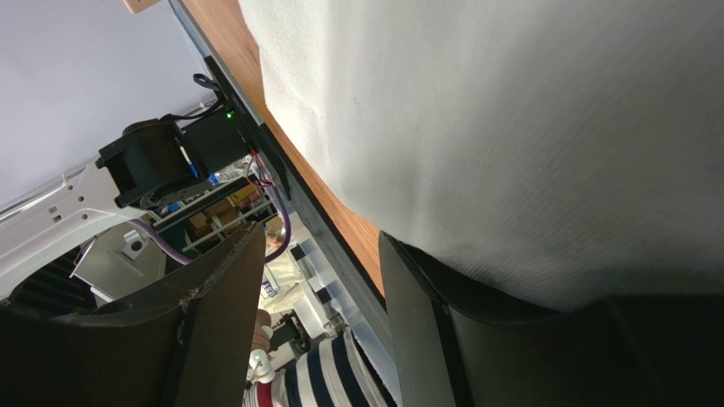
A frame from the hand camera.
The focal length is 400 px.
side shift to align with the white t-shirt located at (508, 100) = right by 3.0 cm
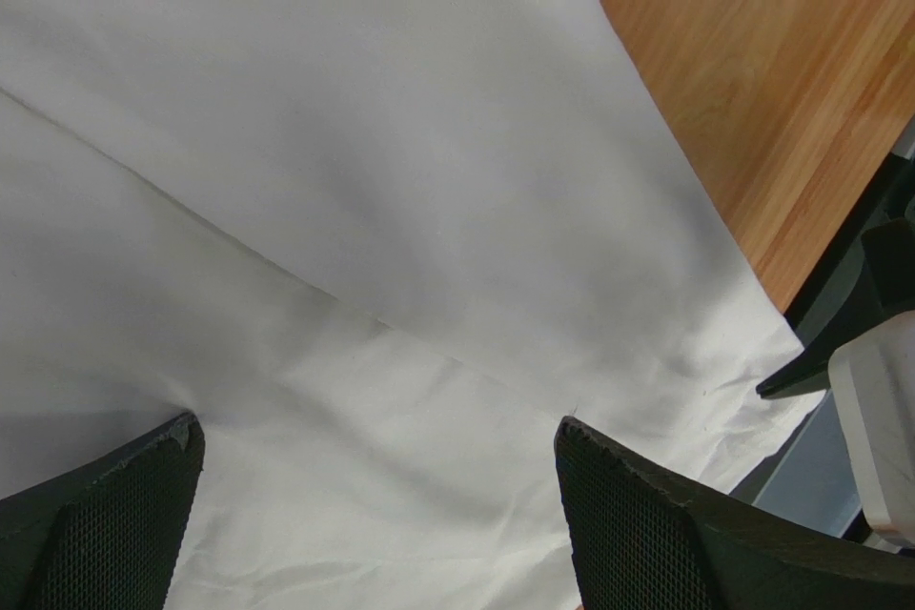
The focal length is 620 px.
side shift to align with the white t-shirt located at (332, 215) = left by 1.0 cm
